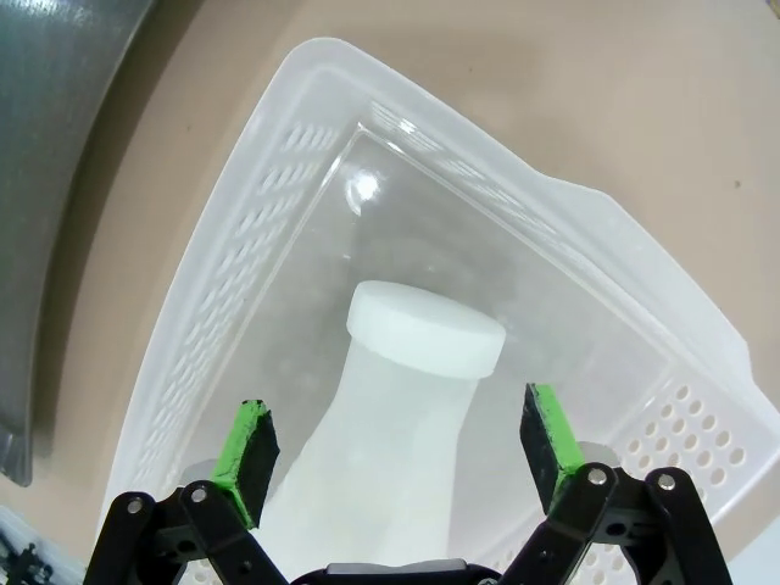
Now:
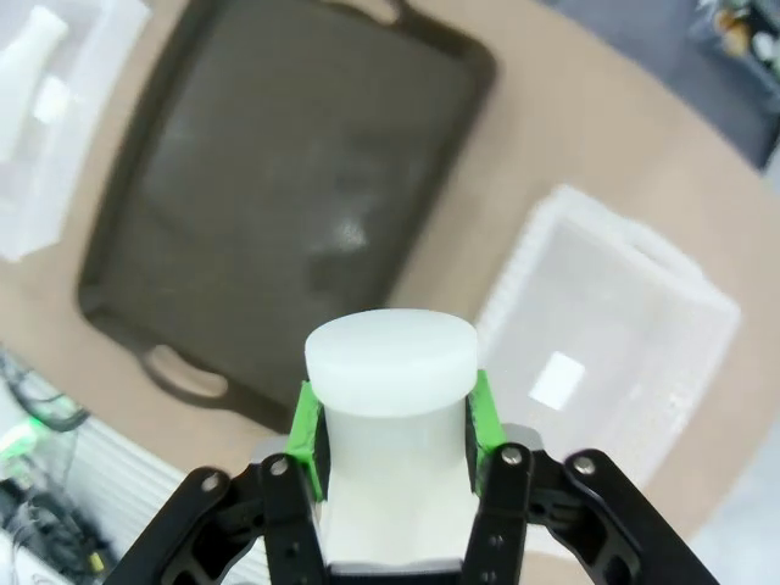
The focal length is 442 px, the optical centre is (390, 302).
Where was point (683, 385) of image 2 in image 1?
hidden
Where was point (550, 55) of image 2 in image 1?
out of view
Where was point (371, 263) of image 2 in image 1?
[46, 233]
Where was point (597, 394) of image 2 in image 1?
[474, 500]
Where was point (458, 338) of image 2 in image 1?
moved
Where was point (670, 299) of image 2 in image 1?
[658, 354]
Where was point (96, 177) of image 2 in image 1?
out of view
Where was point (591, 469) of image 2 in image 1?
on the gripper
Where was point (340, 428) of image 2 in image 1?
moved
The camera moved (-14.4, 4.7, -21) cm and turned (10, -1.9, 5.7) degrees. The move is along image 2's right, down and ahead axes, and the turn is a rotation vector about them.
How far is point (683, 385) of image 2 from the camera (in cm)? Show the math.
In image 1: hidden, so can't triangulate
Depth by eye ≈ 34.9 cm
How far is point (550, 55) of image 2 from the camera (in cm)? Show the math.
In image 1: out of view, so can't triangulate
Depth by eye ≈ 34.0 cm
